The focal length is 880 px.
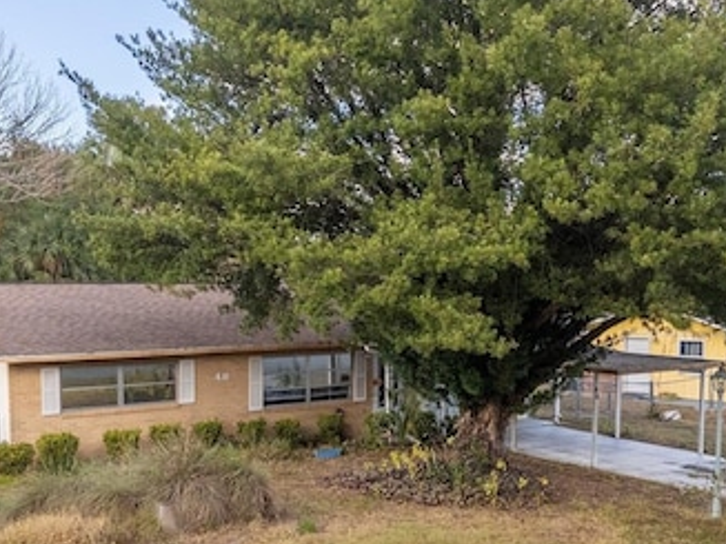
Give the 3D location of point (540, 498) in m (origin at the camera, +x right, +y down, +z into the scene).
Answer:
(2.82, 3.59, 13.67)

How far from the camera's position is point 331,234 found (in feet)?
42.3

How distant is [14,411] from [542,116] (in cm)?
1106

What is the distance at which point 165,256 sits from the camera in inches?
530

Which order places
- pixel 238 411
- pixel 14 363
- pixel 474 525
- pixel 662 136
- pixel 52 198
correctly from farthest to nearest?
pixel 52 198
pixel 238 411
pixel 14 363
pixel 474 525
pixel 662 136

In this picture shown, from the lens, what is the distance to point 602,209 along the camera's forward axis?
10.1 meters

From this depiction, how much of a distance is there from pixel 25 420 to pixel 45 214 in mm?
18329

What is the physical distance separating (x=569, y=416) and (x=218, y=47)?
15450 mm

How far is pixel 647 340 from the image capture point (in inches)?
1140

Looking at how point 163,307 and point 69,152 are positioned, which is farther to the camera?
point 69,152

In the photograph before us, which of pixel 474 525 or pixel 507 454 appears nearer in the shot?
pixel 474 525

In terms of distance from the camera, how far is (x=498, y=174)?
11.7 meters

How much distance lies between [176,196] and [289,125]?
2.12 m

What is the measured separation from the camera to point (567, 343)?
552 inches

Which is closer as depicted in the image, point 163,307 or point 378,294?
point 378,294

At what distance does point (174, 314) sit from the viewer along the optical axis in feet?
64.5

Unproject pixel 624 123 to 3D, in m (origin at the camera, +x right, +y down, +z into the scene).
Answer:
(2.96, -1.66, 10.23)

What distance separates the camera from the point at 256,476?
39.0 ft

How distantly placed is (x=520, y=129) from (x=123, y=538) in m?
6.81

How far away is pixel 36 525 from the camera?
9.62 meters

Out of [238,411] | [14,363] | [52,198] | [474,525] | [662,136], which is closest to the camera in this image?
[662,136]

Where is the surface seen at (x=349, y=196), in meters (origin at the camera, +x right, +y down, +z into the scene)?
(-0.19, -1.04, 12.51)

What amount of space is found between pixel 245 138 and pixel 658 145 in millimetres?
5174
